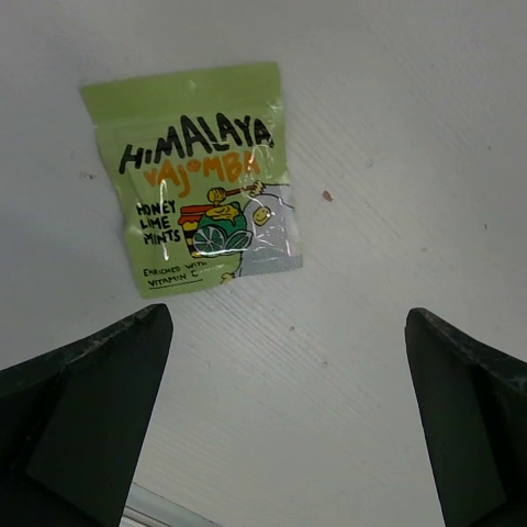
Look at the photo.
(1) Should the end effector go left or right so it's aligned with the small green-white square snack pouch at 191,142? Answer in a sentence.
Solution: I'm going with left.
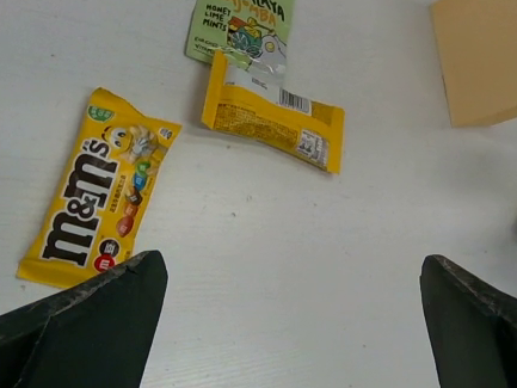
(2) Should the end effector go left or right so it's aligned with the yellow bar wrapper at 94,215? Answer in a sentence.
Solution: I'm going with left.
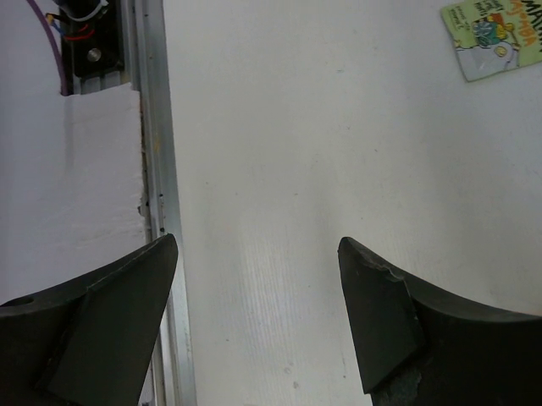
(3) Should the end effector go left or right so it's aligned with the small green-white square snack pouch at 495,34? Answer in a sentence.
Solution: I'm going with right.
